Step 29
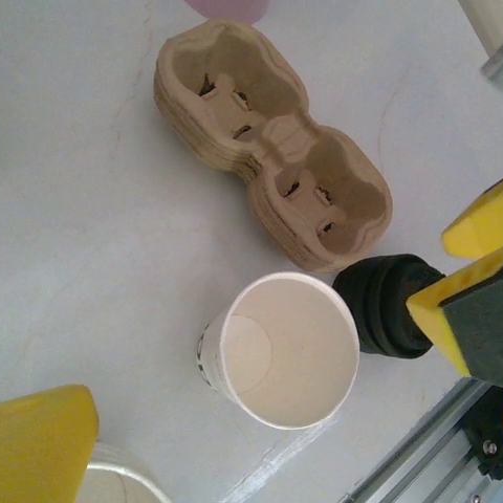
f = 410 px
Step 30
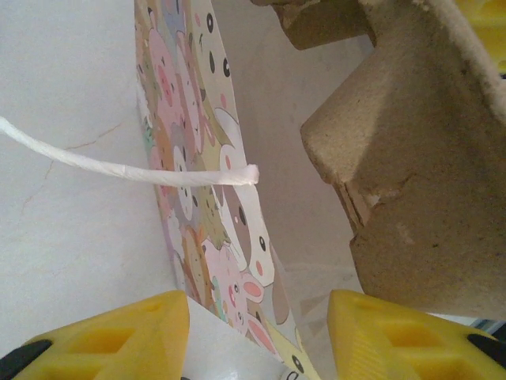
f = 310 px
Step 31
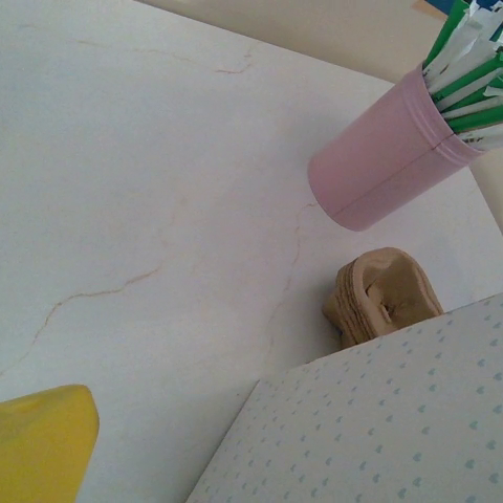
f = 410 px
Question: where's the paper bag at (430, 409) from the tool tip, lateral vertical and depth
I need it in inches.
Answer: 2.0 right, then 2.0 down, then 1.8 forward

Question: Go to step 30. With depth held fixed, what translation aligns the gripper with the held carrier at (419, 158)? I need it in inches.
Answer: 1.5 right, then 1.9 up

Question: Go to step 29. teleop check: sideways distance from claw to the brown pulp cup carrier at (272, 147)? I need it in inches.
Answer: 0.8 left

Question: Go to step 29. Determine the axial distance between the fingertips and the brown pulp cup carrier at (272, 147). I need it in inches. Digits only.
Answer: 9.6

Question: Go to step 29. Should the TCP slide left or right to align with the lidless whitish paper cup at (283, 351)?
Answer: left

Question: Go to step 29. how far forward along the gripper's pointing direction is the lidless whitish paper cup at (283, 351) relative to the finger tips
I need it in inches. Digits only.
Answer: 7.5

